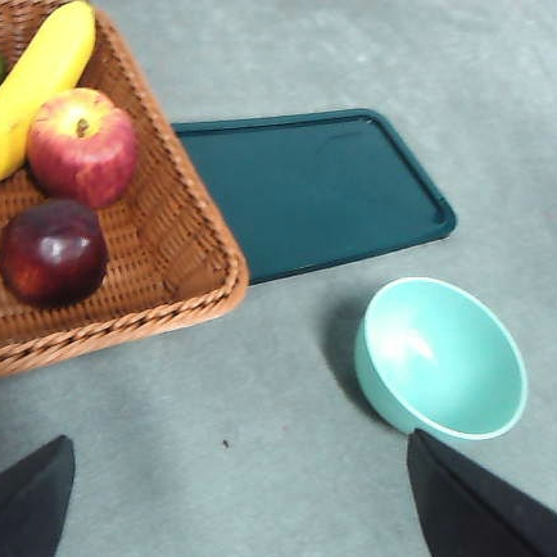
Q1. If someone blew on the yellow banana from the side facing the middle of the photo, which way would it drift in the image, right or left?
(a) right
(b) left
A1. (b) left

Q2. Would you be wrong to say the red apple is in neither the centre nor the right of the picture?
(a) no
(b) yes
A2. (a) no

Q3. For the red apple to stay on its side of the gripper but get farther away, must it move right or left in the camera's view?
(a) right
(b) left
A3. (b) left

